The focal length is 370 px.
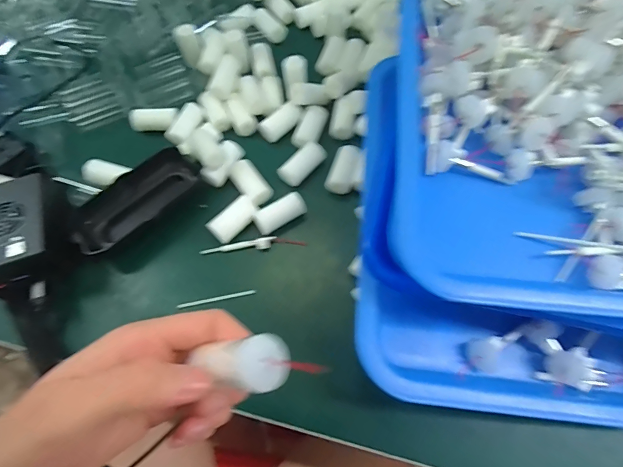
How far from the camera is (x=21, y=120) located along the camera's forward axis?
363 mm

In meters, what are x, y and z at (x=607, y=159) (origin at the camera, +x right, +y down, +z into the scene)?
(0.189, -0.047, 0.235)

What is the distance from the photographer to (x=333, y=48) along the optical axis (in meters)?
0.391

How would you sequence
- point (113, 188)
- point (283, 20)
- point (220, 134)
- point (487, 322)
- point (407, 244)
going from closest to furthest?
point (407, 244) < point (487, 322) < point (113, 188) < point (220, 134) < point (283, 20)

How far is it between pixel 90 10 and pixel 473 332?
0.522 meters

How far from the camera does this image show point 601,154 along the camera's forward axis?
23.6cm

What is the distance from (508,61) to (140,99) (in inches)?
13.19

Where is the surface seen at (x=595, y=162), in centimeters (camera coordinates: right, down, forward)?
(18.1, -4.5, 23.4)

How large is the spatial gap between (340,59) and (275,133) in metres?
0.111

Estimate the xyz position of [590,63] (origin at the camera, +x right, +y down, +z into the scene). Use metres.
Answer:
(0.169, -0.103, 0.223)

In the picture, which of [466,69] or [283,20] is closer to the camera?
[466,69]

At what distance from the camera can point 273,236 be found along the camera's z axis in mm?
312

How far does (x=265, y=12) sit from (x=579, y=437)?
1.601ft

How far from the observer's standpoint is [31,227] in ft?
0.903

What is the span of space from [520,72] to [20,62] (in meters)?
0.496

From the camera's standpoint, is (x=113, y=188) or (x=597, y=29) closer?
(x=597, y=29)

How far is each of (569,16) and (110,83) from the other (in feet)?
1.327

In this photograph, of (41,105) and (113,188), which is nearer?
(113,188)

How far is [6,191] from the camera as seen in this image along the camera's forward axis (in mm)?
291

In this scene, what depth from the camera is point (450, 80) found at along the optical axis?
0.239 metres

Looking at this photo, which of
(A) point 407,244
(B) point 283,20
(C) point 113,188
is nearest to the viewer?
(A) point 407,244

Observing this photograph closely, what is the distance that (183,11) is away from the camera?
427mm

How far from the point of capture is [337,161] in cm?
32.7
